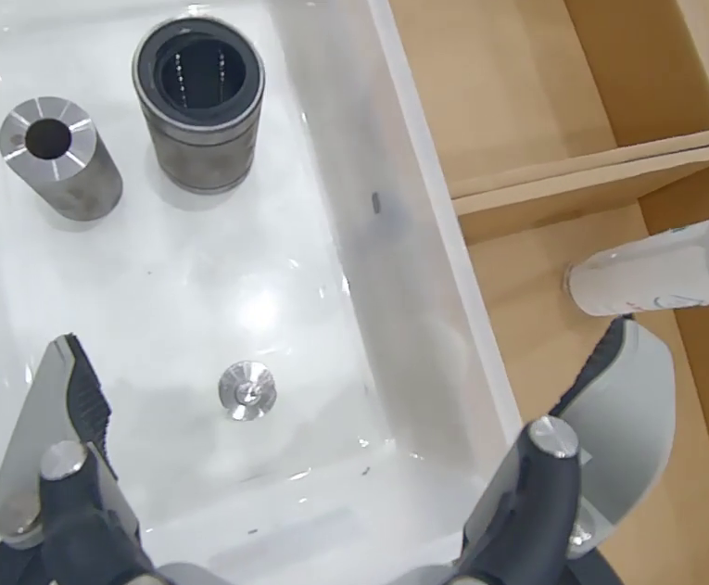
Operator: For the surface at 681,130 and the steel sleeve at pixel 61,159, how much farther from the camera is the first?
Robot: Approximately 0.102 m.
